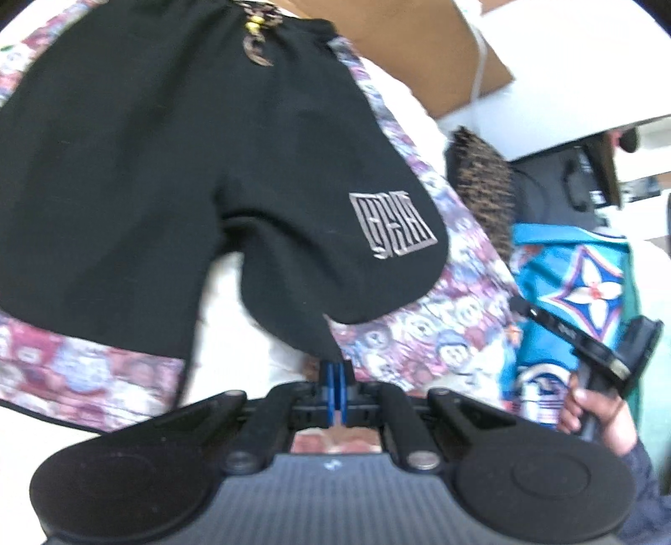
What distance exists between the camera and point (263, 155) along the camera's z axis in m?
0.249

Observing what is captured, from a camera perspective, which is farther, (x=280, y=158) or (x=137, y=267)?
(x=280, y=158)

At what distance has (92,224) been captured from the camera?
0.526 feet

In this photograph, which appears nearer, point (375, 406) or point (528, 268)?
point (375, 406)

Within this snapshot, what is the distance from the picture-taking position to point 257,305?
0.226m

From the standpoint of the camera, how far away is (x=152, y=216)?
0.189 meters

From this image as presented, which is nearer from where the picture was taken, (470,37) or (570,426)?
(570,426)

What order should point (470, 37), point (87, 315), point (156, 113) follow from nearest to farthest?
point (87, 315)
point (156, 113)
point (470, 37)

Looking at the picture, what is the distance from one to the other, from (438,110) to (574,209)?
49.7 cm

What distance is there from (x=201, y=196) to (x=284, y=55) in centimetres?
21.9

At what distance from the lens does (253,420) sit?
73 mm

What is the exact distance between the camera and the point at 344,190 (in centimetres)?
30.5

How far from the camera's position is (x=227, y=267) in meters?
0.223

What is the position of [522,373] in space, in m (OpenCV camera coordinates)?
(0.344, 0.162, 0.478)

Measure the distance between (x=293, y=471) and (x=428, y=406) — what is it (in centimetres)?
5.0

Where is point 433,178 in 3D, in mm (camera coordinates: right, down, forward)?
(139, -148, 402)

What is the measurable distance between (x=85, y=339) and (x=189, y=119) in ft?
0.618

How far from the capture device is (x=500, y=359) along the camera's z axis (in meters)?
0.490

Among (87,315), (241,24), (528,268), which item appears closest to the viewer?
(87,315)

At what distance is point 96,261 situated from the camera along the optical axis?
0.526 feet

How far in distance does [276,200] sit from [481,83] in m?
0.499

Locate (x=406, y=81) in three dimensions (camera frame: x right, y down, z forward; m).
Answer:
(0.143, -0.398, 0.508)

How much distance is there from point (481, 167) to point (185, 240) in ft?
1.503
